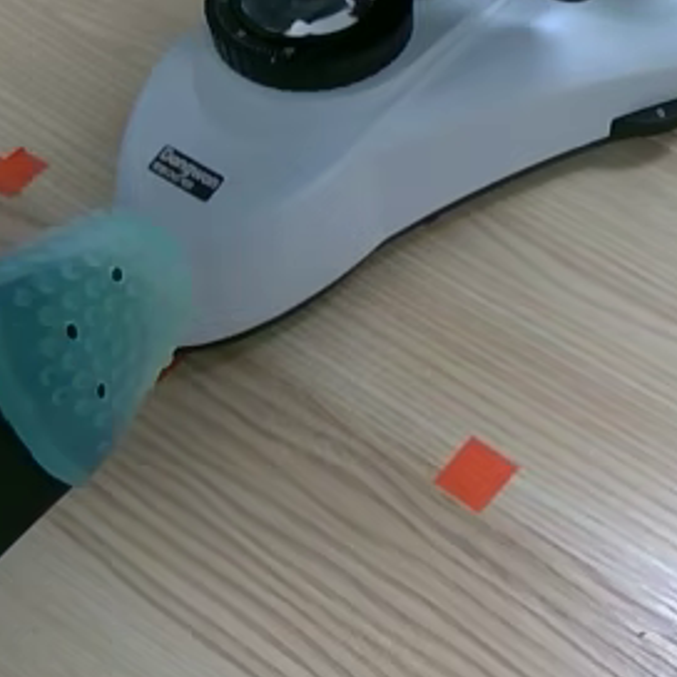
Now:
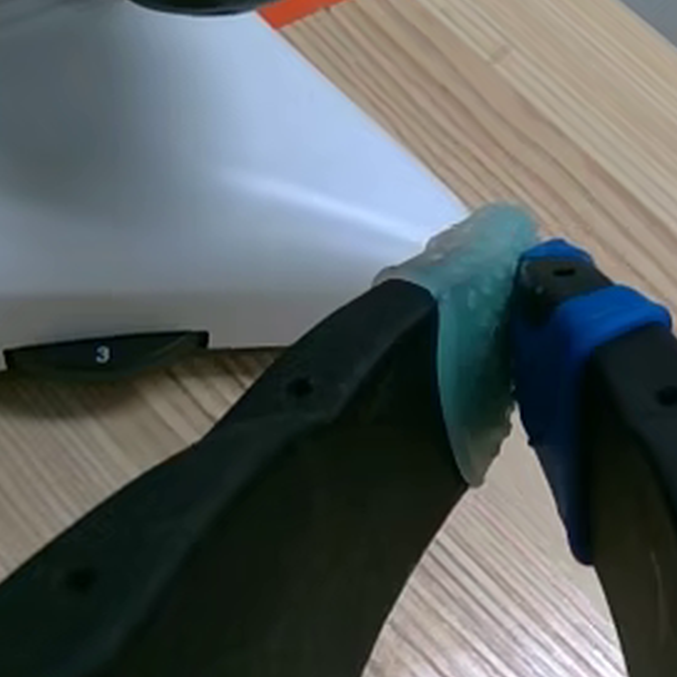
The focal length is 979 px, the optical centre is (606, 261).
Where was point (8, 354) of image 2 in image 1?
[613, 122]
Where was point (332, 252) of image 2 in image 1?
out of view
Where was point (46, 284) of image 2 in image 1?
[642, 67]
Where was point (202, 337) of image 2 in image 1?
out of view
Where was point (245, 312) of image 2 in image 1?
out of view
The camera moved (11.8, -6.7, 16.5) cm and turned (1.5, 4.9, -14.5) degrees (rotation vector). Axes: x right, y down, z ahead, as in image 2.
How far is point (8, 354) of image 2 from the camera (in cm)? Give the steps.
In image 1: (613, 122)
Lens distortion: too large to triangulate
Estimated depth: about 21.7 cm
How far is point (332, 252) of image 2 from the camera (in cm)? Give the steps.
In image 1: out of view, so can't triangulate
Estimated depth: about 23.3 cm
